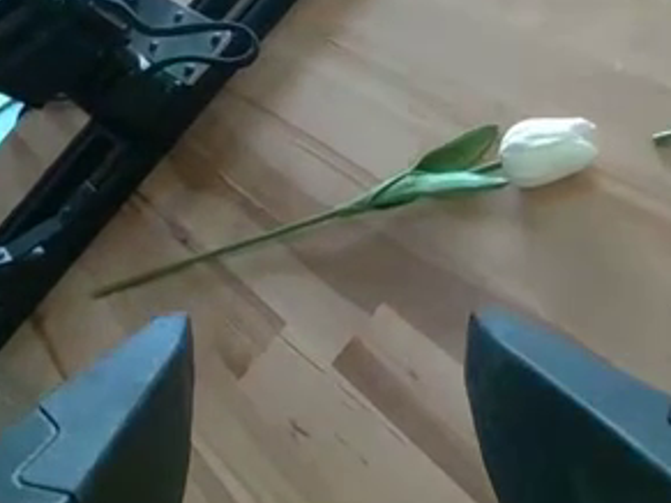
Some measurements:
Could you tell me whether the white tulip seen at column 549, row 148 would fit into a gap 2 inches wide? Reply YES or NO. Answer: YES
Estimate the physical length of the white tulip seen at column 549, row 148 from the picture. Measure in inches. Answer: Along its longest axis, the white tulip seen at column 549, row 148 measures 1.8 inches.
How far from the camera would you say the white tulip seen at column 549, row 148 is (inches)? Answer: Looking through the camera, the white tulip seen at column 549, row 148 is about 14.7 inches away.
